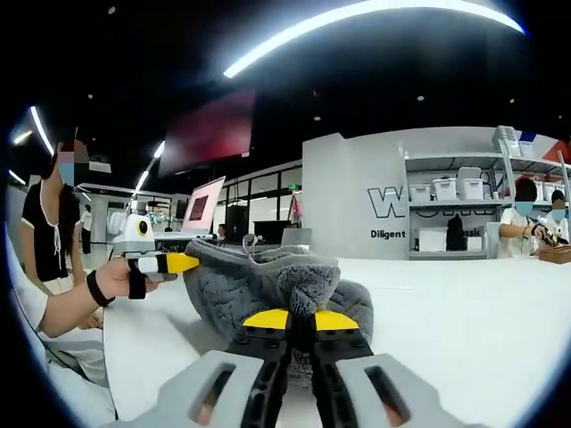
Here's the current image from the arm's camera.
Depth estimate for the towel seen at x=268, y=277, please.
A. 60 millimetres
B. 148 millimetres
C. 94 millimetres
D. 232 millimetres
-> B
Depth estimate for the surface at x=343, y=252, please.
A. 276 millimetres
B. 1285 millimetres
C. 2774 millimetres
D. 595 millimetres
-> C
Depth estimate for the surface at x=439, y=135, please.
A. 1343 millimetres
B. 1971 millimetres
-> B
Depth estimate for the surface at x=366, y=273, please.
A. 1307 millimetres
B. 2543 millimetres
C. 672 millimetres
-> C
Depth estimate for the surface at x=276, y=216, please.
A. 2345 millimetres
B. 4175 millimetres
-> B
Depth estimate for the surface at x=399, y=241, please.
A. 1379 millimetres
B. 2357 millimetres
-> B
